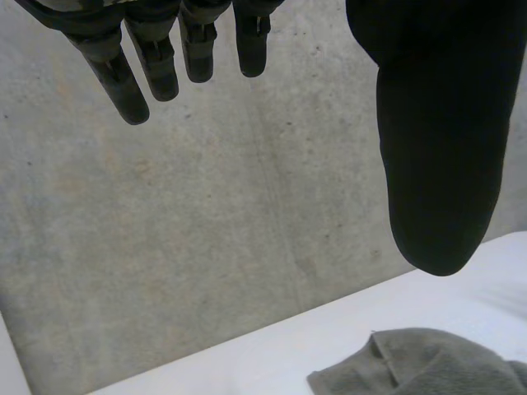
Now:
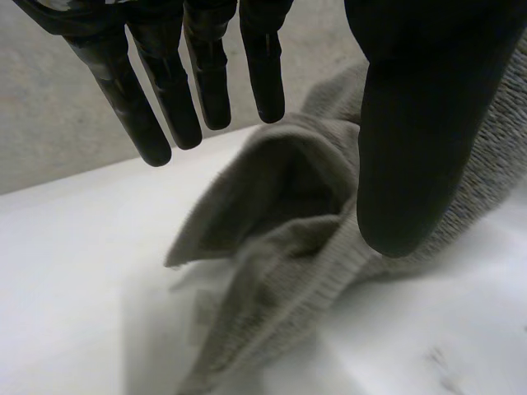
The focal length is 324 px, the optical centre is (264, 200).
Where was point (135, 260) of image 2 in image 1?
out of view
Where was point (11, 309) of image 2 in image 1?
out of view
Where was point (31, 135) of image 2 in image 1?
[163, 318]
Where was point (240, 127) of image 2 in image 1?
[348, 292]
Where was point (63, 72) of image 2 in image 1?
[194, 262]
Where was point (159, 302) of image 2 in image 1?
out of view
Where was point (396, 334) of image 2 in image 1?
out of view
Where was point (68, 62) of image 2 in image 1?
[199, 253]
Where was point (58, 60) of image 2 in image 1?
[191, 252]
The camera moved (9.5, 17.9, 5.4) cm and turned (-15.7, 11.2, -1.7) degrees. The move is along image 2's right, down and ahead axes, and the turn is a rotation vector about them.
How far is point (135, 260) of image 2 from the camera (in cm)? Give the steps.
In image 1: out of view, so can't triangulate
Estimated depth ~ 42.7 cm
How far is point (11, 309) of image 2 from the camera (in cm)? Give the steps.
In image 1: out of view, so can't triangulate
Estimated depth ~ 36.7 cm
